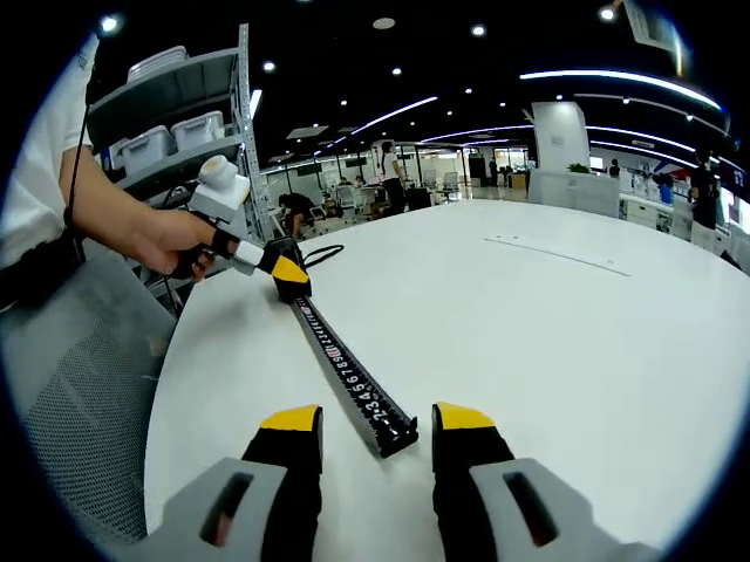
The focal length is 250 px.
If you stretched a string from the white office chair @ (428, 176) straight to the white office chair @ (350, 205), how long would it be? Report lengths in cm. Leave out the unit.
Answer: 193.0
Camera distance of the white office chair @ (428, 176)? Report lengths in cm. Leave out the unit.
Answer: 522.4
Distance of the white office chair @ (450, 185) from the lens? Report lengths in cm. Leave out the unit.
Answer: 500.7
